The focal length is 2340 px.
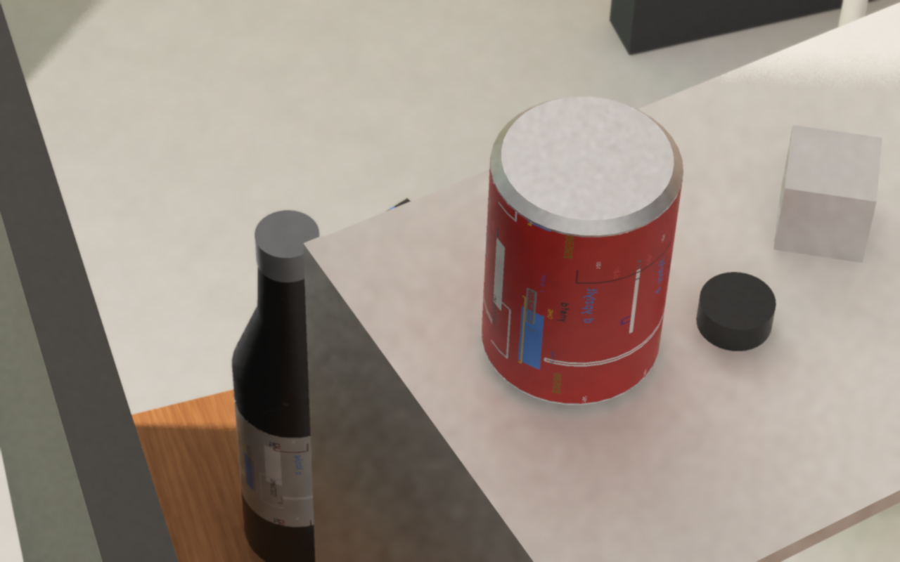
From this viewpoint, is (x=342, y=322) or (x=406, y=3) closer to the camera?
(x=342, y=322)

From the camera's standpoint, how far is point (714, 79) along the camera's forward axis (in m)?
1.080

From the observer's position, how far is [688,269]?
3.289 ft

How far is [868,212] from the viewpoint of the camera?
98.4 centimetres

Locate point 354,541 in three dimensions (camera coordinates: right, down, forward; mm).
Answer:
(-46, 124, 1111)

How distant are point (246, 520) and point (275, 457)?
0.264 feet

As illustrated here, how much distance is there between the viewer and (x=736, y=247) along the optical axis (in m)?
1.012

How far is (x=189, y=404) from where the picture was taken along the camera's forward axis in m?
1.306

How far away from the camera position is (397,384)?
38.03 inches

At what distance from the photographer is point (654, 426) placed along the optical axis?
946 millimetres

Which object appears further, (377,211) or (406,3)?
(406,3)

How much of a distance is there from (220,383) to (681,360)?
1.570 metres

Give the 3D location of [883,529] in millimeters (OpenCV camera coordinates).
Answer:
(231, 133, 1248)

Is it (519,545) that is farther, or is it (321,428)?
(321,428)

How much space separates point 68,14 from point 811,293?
201.1 centimetres

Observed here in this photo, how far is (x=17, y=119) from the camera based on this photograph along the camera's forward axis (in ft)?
2.511

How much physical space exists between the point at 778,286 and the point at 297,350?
0.804 ft

